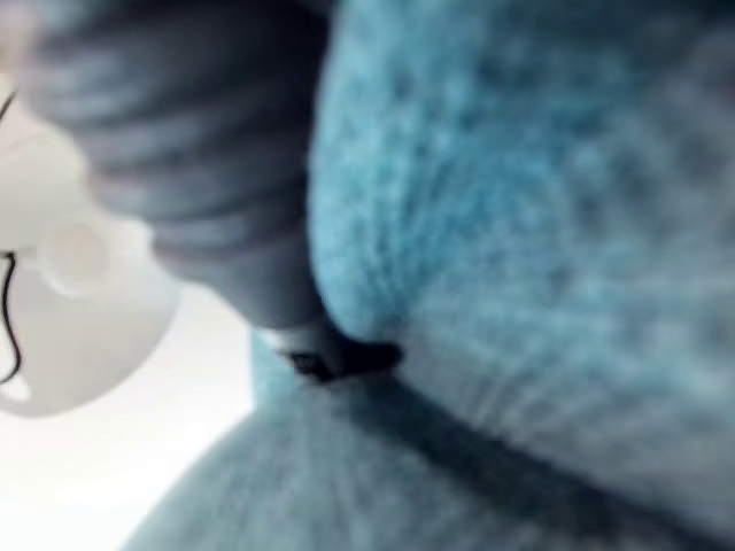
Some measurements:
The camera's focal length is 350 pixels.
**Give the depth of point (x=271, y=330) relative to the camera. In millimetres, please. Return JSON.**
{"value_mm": 91}

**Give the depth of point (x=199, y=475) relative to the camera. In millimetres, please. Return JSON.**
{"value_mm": 76}

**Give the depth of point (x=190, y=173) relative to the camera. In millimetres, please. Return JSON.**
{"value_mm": 66}

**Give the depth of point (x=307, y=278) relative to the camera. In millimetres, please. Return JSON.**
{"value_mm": 82}

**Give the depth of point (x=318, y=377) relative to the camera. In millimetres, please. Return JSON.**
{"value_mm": 97}

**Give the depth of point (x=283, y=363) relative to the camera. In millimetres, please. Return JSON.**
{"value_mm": 99}

